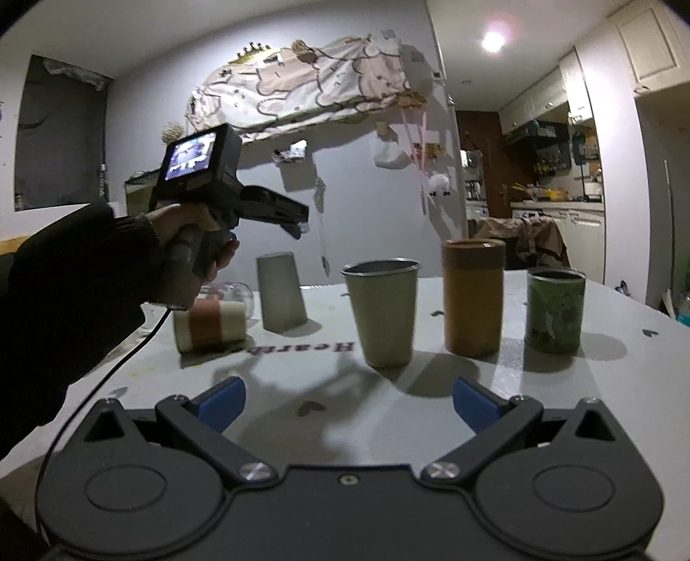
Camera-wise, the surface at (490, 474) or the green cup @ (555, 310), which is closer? the surface at (490, 474)
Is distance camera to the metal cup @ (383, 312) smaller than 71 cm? yes
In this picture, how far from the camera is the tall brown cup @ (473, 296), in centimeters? around 31.0 cm
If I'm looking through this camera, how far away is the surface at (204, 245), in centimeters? around 27.6 cm
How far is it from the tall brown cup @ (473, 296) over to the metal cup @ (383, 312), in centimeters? around 9.5 cm
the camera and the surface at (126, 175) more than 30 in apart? yes
